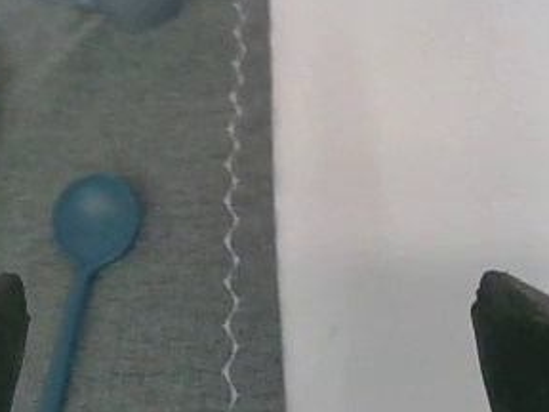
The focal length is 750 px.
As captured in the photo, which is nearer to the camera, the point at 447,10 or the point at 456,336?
the point at 456,336

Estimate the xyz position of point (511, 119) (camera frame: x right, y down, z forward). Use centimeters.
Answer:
(12.0, -4.4, 38.0)

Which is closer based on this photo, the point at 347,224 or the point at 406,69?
the point at 347,224

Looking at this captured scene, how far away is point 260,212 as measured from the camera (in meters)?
0.35

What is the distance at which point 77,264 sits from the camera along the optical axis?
33.9 centimetres

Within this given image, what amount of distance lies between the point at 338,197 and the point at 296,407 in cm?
10.5

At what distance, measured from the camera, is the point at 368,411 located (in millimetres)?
298

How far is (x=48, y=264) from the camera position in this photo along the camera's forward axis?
1.127 feet

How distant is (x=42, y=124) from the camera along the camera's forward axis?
39.0 centimetres

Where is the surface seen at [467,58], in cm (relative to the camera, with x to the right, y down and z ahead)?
(10.5, -8.0, 40.4)

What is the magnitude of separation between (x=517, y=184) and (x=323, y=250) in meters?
0.10

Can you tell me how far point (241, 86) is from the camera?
39.9cm

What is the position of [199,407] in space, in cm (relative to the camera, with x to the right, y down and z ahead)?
(-3.1, 8.1, 30.2)

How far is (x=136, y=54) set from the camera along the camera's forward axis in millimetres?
417

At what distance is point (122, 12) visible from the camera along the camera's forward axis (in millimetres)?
412

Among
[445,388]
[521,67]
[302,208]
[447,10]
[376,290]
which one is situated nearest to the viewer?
[445,388]

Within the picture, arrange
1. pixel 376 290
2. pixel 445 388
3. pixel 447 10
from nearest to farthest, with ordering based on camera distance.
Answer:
1. pixel 445 388
2. pixel 376 290
3. pixel 447 10

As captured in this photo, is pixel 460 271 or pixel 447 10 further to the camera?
pixel 447 10

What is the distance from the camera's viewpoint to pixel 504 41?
0.41m

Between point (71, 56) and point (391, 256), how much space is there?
0.21 m

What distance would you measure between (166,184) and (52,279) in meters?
0.07

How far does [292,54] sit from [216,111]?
5.8cm

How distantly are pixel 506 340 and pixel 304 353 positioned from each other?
0.616 ft
